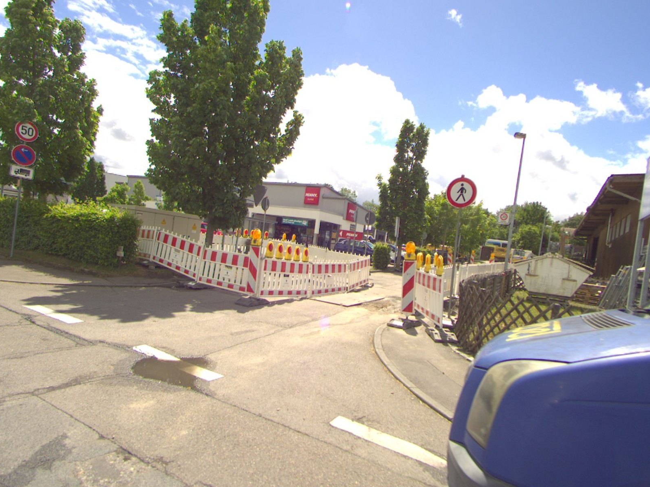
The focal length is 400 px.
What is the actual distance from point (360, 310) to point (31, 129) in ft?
36.3

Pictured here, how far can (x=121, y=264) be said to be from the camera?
1087 centimetres

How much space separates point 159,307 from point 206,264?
4960mm

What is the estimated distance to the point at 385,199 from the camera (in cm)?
2595

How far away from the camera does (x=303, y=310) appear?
8913mm

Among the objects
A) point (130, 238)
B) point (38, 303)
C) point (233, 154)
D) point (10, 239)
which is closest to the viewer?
point (38, 303)

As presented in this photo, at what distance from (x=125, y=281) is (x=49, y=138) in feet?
26.1

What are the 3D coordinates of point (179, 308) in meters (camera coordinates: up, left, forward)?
(-1.23, 2.86, 7.77)

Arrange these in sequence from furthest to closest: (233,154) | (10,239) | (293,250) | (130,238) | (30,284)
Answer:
(293,250) > (10,239) > (233,154) > (130,238) > (30,284)

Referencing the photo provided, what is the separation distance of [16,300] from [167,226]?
7469mm

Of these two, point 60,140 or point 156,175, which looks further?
point 60,140

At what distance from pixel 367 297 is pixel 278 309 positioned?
12.4 ft

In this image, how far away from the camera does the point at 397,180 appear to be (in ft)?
84.9

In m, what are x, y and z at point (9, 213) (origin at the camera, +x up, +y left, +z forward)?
(0.95, 10.36, 13.01)

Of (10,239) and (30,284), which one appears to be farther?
(10,239)

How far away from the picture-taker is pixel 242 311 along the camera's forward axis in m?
8.27

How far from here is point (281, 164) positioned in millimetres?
13587

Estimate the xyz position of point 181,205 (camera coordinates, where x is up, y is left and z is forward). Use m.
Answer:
(1.10, 4.26, 11.86)

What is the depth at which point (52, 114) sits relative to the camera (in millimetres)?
13491

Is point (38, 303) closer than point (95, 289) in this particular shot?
Yes

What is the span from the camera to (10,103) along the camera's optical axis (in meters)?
12.6

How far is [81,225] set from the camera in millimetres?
10983

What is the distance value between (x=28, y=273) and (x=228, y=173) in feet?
19.2
